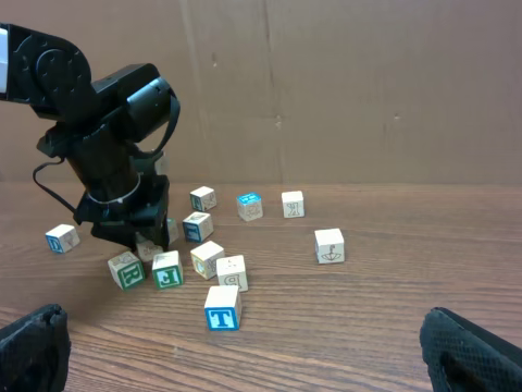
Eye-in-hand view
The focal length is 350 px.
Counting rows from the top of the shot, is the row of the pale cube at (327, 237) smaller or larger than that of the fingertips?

smaller

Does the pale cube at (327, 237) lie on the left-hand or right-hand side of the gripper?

right

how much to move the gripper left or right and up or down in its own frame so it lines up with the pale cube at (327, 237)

right by 8.4 cm / down by 14.5 cm

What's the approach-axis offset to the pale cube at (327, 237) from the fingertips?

28.2 cm

